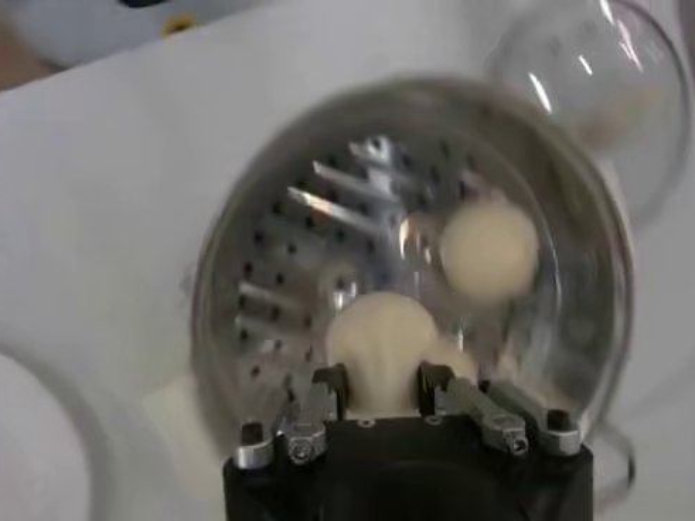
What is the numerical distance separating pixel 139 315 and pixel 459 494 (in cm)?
41.0

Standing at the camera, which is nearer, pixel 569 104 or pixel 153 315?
pixel 153 315

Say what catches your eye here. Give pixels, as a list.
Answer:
- steamed baozi (381, 344)

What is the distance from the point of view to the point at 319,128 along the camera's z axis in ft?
0.992

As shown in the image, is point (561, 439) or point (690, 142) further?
point (690, 142)

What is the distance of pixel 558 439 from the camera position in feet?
0.478

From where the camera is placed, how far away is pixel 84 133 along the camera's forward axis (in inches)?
17.06

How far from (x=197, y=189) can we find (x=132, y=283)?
0.112 metres

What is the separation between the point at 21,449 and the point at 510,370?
1.476ft

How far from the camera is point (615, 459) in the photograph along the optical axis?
1.769 feet

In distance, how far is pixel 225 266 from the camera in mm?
301

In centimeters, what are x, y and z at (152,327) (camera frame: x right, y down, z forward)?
(-19.4, 6.7, 46.6)

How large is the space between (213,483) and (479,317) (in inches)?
8.75

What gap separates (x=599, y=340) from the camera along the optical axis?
0.338 meters

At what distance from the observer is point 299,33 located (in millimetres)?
474

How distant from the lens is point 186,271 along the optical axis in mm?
470

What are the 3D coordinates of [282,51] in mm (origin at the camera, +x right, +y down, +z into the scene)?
(-65, -209, 471)

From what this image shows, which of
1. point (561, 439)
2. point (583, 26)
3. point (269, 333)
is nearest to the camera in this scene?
point (561, 439)
